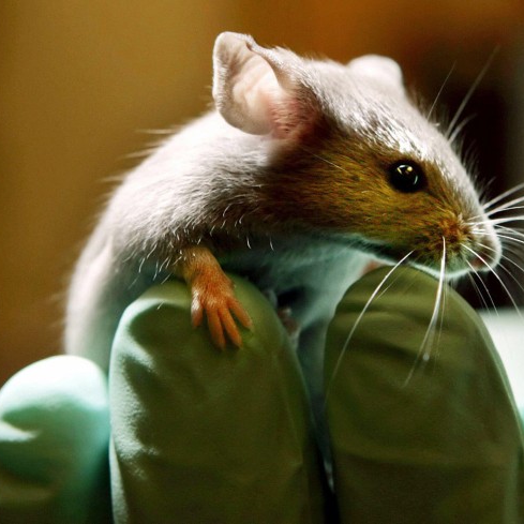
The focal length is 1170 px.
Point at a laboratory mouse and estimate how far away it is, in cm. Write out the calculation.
Location: (280, 199)
Edges: (74, 273), (450, 145)
Size in pixels = √((450 - 74)² + (273 - 145)²) = 397 px
Physical size ≈ 3.8 cm
Distance = focal length · physical size / size in pixels = 1170 · 3.8 / 397 = 11.2 cm
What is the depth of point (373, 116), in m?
0.11
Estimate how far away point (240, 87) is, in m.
0.11
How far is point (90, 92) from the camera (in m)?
0.14
